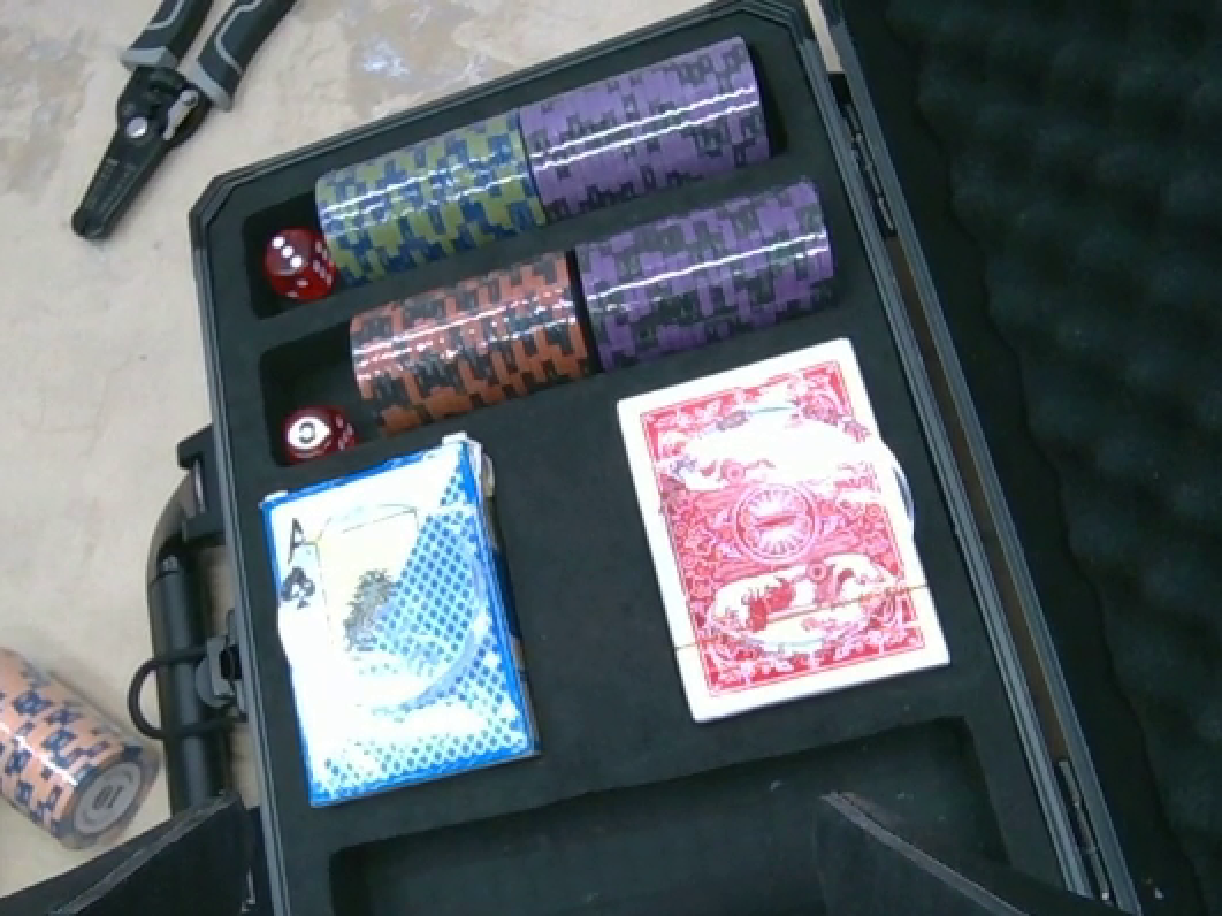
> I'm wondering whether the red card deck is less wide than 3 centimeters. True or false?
false
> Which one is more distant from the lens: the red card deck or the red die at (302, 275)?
the red die
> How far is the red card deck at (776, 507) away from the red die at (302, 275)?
about 18 centimeters
